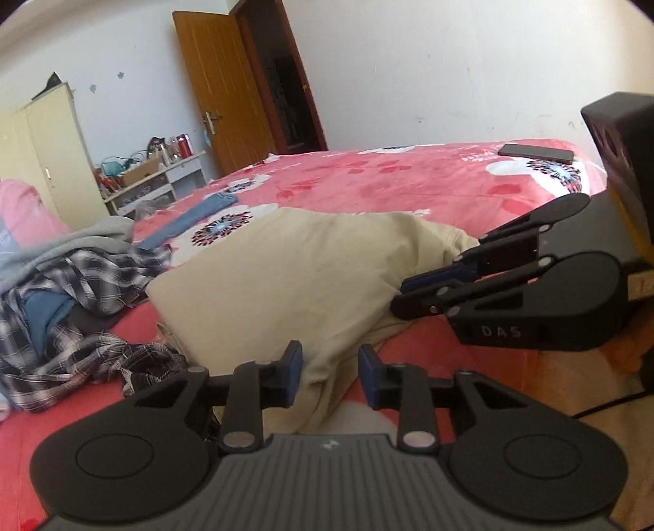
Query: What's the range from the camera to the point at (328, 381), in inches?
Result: Around 6.0 inches.
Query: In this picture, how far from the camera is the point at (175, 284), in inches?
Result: Approximately 10.4 inches.
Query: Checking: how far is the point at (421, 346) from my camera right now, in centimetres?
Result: Close to 18.5 centimetres.
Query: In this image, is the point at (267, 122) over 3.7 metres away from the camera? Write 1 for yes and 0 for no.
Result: 0
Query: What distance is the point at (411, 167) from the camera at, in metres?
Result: Close to 0.586 metres.
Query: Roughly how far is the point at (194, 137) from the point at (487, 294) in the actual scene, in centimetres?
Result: Approximately 277.8 centimetres.
